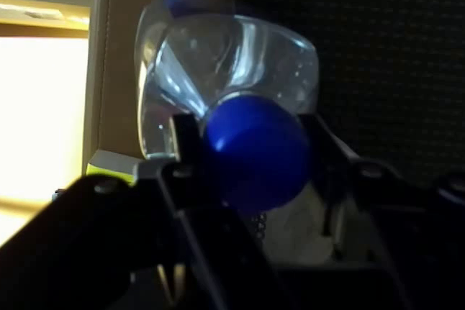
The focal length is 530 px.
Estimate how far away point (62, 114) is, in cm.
66.8
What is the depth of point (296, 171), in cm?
14.8
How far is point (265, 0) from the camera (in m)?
1.04
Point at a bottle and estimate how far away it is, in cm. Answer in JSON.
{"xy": [226, 66], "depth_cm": 18.3}
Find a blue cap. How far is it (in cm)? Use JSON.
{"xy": [255, 140], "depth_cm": 14.5}
